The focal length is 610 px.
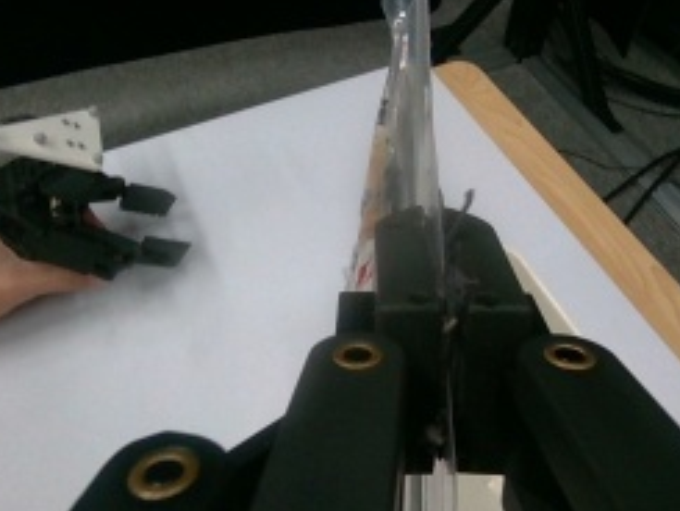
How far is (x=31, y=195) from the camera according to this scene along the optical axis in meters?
0.400

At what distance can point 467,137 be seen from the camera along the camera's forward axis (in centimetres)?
57.8

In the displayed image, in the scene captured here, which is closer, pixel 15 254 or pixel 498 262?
pixel 498 262

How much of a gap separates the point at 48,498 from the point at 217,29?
122.8 cm

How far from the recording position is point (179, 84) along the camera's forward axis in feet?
4.690

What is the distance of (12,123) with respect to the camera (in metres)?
0.369

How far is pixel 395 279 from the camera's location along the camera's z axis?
0.086 meters

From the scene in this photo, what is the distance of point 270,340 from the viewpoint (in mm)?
458

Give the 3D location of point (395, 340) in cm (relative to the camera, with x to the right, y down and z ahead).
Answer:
(0.7, 1.1, 8.1)

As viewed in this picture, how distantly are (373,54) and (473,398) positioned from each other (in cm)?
151.8

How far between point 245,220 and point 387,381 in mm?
464

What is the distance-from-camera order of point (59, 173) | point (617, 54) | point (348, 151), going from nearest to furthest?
point (59, 173) → point (348, 151) → point (617, 54)

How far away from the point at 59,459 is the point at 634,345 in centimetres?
41.7

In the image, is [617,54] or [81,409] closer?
[81,409]

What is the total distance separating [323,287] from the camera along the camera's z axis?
0.483 m

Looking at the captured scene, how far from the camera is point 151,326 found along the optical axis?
46.5 cm

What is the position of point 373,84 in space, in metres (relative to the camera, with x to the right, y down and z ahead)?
(0.035, -0.177, 0.619)

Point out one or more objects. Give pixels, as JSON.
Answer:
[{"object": "bag", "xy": [409, 151]}]
